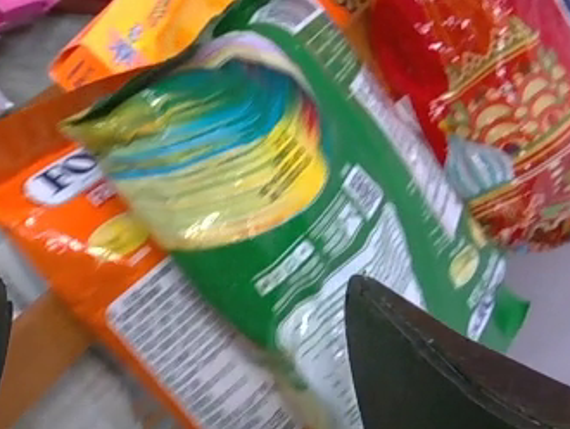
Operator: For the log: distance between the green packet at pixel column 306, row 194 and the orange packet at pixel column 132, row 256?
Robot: 50 millimetres.
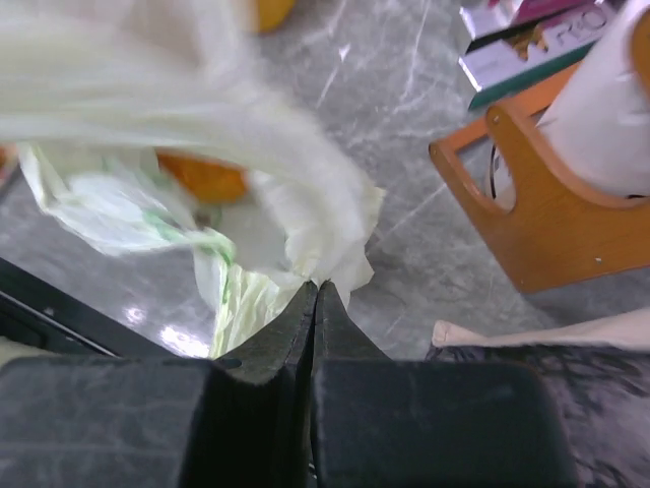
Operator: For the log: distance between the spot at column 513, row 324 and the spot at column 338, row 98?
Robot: 331 millimetres.
